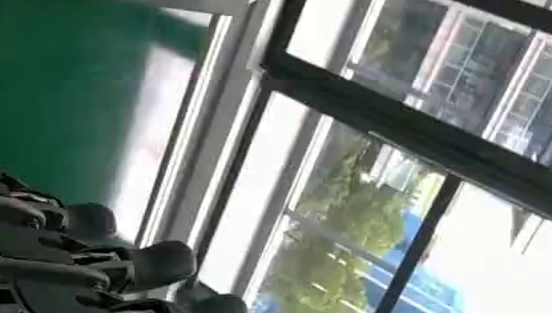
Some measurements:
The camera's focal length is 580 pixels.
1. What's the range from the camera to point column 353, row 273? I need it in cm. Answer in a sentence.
Point column 353, row 273 has a depth from the camera of 273.9 cm.
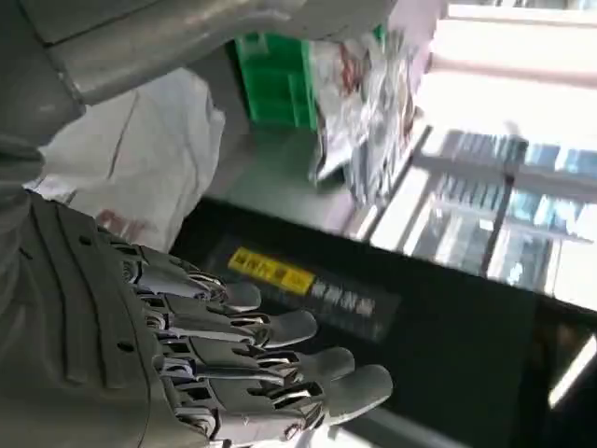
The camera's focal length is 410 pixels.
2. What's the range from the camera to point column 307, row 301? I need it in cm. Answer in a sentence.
Point column 307, row 301 has a depth from the camera of 36.1 cm.
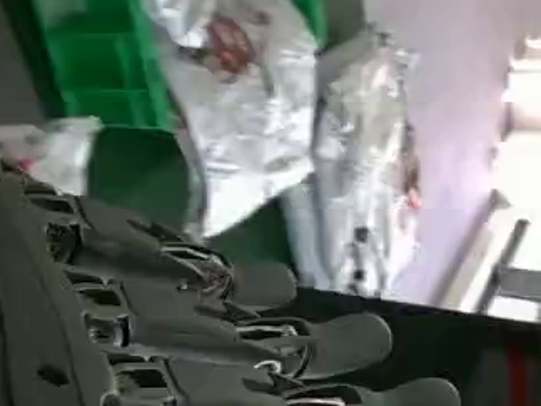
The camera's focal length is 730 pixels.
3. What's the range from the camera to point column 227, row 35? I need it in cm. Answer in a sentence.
Point column 227, row 35 has a depth from the camera of 60.7 cm.
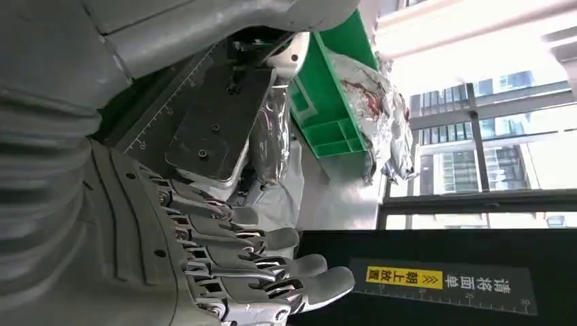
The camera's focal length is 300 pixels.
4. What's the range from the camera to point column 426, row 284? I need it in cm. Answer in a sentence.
Point column 426, row 284 has a depth from the camera of 33.7 cm.
